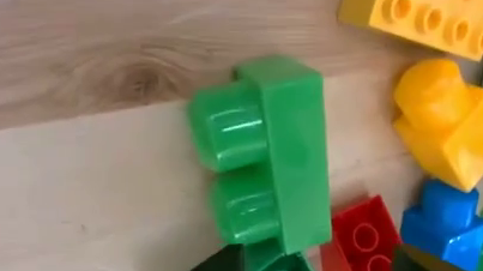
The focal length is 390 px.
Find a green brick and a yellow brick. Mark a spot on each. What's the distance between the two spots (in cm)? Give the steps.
Green brick: at (258, 126), depth: about 11.6 cm
Yellow brick: at (439, 10), depth: about 13.4 cm
Gap in the image plane: about 7.6 cm
Depth gap = 13.4 - 11.6 = 1.8 cm
Total distance = sqrt(gap in the image plane^2 + depth gap^2) = sqrt(7.6^2 + 1.8^2) = 7.8 cm
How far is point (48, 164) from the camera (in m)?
0.119
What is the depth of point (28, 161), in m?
0.116
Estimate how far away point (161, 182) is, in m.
0.139
